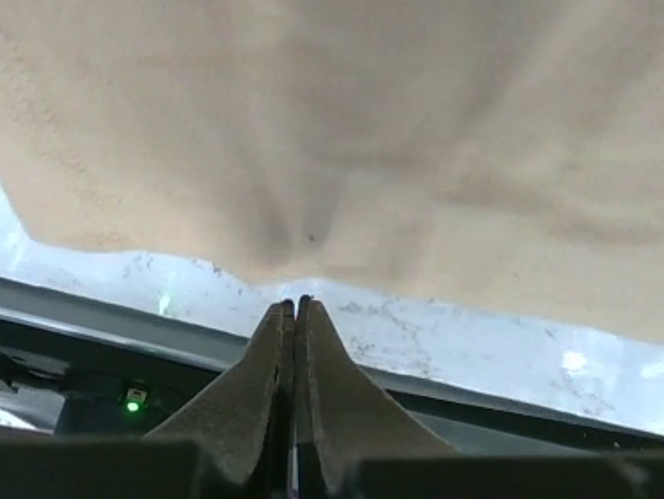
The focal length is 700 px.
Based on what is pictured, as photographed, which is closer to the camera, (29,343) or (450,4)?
(450,4)

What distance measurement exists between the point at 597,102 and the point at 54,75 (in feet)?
0.273

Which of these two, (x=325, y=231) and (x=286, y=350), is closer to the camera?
(x=286, y=350)

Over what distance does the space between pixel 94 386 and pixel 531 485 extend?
258 millimetres

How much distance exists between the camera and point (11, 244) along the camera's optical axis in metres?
0.188

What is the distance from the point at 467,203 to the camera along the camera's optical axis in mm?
123

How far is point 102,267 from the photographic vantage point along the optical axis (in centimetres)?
19.1

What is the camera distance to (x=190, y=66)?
103 mm

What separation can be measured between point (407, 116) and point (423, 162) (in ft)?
0.039

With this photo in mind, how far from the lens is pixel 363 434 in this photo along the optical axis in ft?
0.261

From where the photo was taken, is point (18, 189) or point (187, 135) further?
point (18, 189)

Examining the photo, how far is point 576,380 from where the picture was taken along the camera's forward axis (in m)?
0.205

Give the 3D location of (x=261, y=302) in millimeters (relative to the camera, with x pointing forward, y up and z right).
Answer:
(193, -15, -20)

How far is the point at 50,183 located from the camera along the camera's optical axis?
0.469ft

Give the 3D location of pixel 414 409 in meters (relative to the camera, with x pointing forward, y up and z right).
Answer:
(0.265, -0.060, 0.031)

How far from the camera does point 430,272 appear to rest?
15.2 cm

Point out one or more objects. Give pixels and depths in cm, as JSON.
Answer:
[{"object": "cloth", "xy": [435, 13], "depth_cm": 8.4}]

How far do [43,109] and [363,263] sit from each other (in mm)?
72
